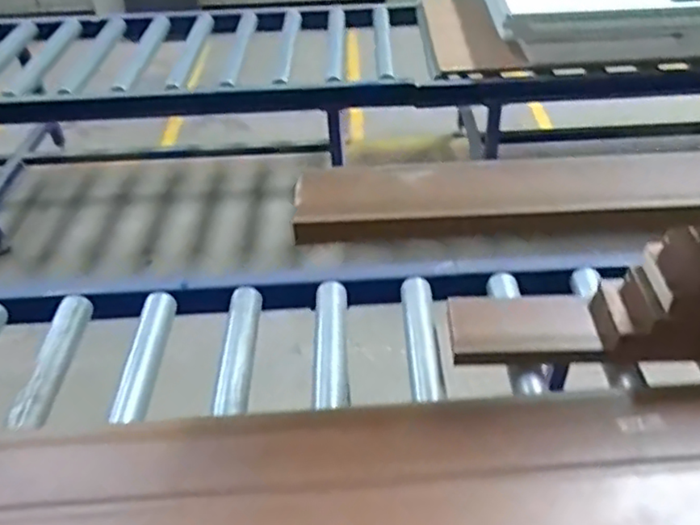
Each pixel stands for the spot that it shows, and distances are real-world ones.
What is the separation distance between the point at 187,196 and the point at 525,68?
1355 millimetres

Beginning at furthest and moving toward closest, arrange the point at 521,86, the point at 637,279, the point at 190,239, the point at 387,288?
1. the point at 190,239
2. the point at 521,86
3. the point at 387,288
4. the point at 637,279

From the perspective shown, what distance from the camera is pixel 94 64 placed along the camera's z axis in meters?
2.29

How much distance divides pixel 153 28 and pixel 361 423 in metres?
2.04

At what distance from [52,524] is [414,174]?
683mm

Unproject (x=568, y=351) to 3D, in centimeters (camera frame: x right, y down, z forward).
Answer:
(37.9, 15.5, 106.9)

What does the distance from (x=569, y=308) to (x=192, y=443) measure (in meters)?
0.69

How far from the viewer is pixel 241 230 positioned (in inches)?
100.87

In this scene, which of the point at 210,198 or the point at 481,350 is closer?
the point at 481,350

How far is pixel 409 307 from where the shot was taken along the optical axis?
1.17 metres

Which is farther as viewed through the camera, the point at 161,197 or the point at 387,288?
the point at 161,197

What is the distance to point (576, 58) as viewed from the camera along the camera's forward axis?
1887 millimetres

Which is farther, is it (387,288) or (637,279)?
(387,288)

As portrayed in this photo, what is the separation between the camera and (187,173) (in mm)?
2520

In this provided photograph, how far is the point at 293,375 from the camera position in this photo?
211.1 centimetres

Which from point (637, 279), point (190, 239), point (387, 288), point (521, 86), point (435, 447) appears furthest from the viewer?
point (190, 239)

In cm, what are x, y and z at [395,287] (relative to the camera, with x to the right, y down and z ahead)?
(9.4, 5.1, 128.9)

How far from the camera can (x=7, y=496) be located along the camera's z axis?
91.2 cm

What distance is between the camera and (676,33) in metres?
1.84

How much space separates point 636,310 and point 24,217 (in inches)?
91.53

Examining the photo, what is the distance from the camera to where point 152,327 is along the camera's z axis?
120.9cm

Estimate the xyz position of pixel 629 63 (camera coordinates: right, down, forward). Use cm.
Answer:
(87.4, -62.2, 191.9)

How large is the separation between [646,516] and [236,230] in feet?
6.58
